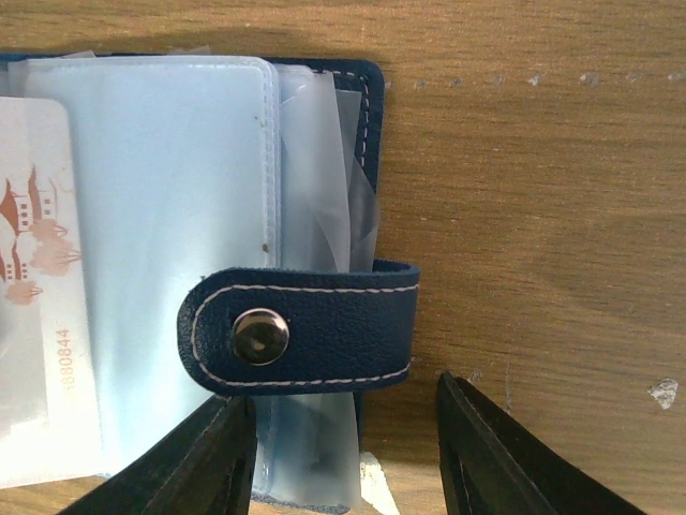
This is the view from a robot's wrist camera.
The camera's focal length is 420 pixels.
### need to line the fingers up with the pale pink credit card at [48, 408], which way, left or right?
A. left
B. right
A

